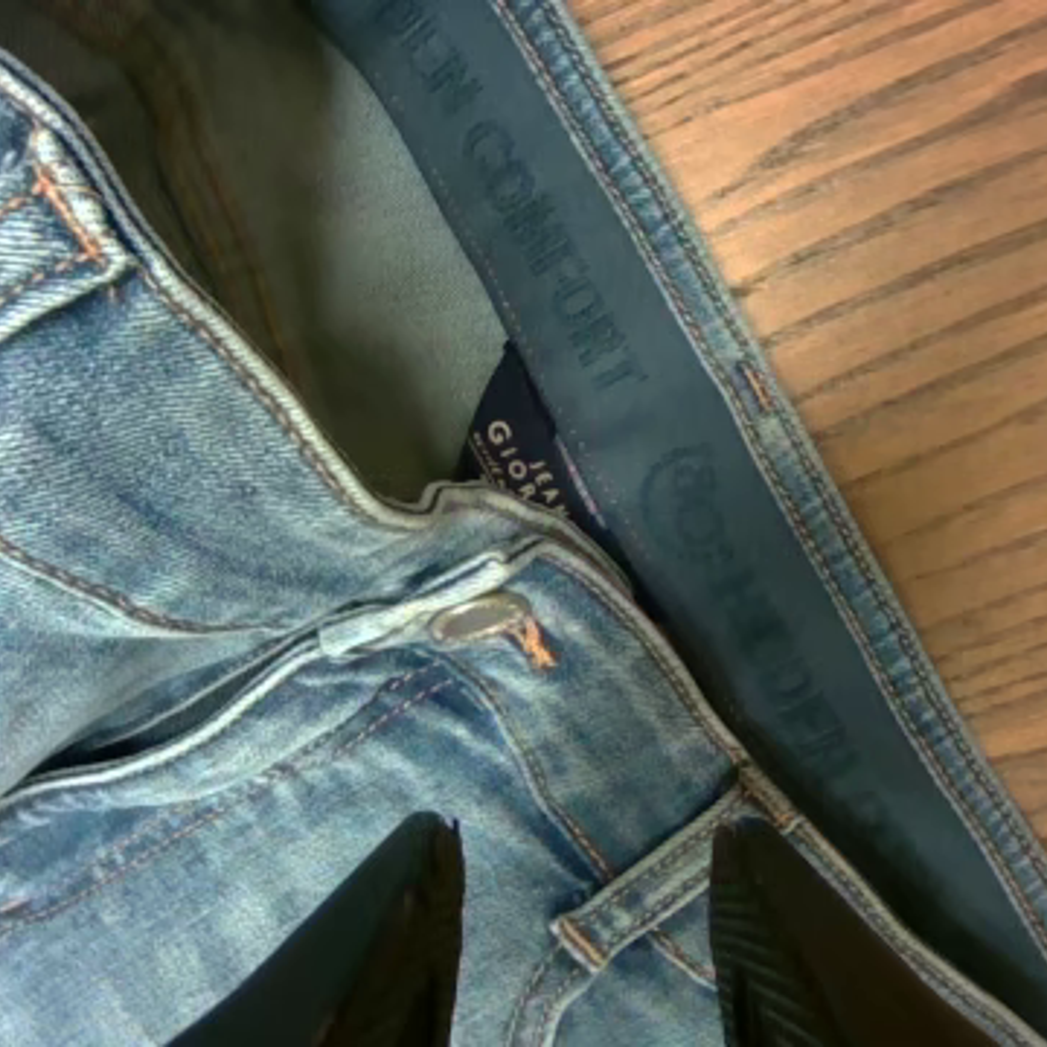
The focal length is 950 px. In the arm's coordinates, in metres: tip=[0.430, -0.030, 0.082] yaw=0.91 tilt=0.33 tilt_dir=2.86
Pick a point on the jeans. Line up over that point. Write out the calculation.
Jeans: pixel (199, 696)
Spot straight below the gripper: (640, 652)
Gap right in the picture ≈ -0.087 m
Gap up in the picture ≈ -0.012 m
Picture right, in the arm's axes = (cos(yaw), sin(yaw)) = (cos(0.91), sin(0.91)) = (0.614, 0.790)
Picture up, in the arm's axes = (-sin(yaw), cos(yaw)) = (-0.790, 0.614)
Move = gap right × picture right + gap up × picture up = -0.087 × (0.614, 0.790) + (-0.012) × (-0.790, 0.614) = (-0.044, -0.076) m
Goal = tip + move = (0.430, -0.030) + (-0.044, -0.076) = (0.386, -0.106) m
Length of the move = √((-0.044)² + (-0.076)²) = 0.088 m
Lined up before the move (within 0.02 m)? 0.088 ≥ 0.02, so no
